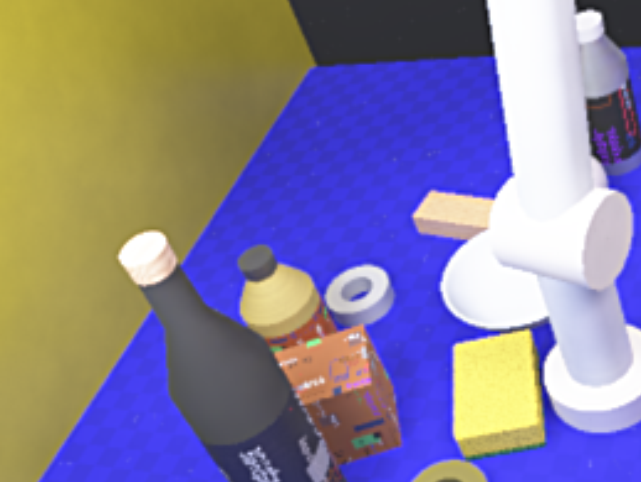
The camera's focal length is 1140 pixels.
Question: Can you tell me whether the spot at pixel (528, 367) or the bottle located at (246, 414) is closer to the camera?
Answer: The bottle located at (246, 414) is closer.

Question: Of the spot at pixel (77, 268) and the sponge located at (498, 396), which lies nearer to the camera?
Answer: Should be the sponge located at (498, 396).

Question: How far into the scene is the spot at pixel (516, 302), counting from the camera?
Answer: The depth is 99.7 centimetres.

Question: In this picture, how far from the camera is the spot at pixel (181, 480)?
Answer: Its depth is about 99.0 centimetres.

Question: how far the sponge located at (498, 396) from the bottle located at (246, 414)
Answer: That's roughly 22.2 centimetres.

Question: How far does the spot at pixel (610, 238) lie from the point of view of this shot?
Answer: It's roughly 76.4 centimetres from the lens.

